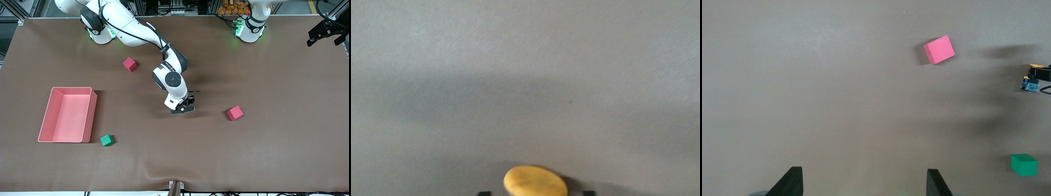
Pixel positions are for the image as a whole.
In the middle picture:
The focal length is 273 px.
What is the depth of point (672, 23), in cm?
15.9
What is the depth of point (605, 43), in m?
0.166
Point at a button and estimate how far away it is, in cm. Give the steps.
Location: (533, 187)
Edge pixels: (505, 188), (567, 188)
Span in pixels = 567 - 505 = 62 px
True span: about 3.7 cm
Distance from the camera = focal length * true span / span in pixels = 273 * 3.7 / 62 = 16.3 cm
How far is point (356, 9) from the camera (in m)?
0.189
